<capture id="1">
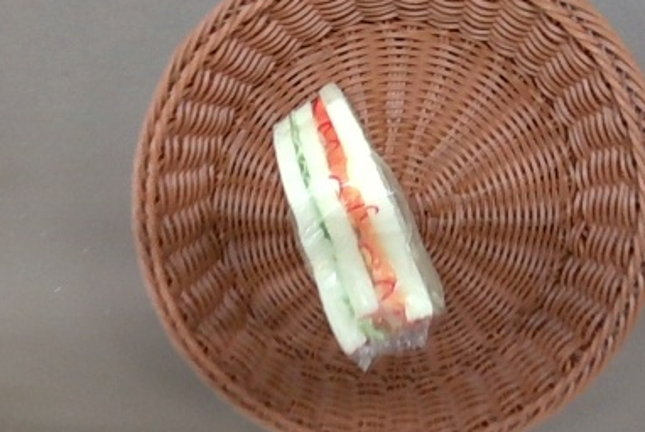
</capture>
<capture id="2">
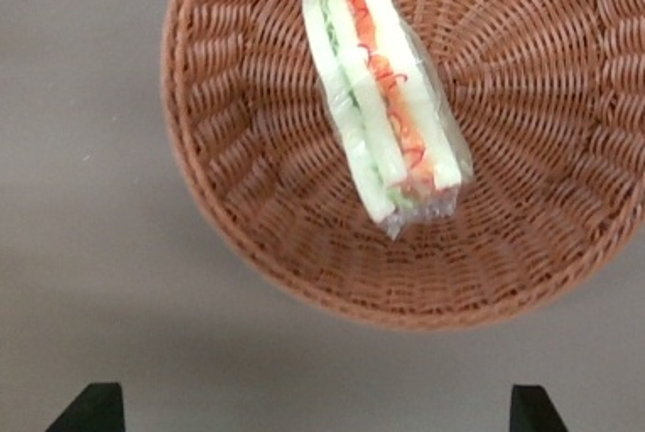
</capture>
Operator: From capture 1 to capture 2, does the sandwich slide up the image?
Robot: yes
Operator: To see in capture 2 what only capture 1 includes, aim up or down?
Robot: up
